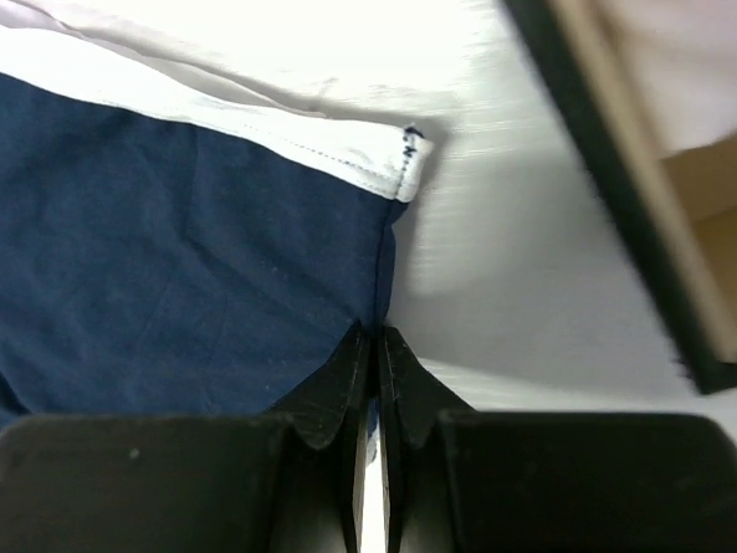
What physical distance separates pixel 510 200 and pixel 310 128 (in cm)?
5.5

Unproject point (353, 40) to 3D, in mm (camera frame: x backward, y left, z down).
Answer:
(-114, 3, -56)

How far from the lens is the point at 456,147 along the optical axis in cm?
11.8

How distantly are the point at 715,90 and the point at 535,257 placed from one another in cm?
6.6

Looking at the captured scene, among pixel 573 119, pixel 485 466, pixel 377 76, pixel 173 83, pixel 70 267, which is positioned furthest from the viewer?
pixel 70 267

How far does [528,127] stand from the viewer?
11.1cm

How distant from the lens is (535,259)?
12.5 centimetres

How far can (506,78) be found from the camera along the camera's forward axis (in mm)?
108

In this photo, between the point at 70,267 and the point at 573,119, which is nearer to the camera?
the point at 573,119

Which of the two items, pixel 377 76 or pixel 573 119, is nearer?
pixel 573 119

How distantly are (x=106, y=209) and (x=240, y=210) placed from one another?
55 millimetres

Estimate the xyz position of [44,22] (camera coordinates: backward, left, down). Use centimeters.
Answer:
(-14.1, 9.5, -7.4)

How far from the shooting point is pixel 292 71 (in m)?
0.122

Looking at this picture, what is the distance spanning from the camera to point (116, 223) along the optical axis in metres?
0.172

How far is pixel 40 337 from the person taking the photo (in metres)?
0.210

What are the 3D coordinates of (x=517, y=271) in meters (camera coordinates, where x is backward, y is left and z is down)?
(-0.128, -0.039, -0.001)

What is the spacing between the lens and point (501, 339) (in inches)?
5.47

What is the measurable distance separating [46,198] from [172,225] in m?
0.053

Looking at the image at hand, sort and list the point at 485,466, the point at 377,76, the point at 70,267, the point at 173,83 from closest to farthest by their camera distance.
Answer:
the point at 485,466 < the point at 377,76 < the point at 173,83 < the point at 70,267

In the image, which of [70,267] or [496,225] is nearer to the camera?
[496,225]

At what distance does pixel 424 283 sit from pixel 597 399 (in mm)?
59

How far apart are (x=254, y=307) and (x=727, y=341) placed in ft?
0.434

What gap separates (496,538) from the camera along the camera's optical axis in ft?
0.094
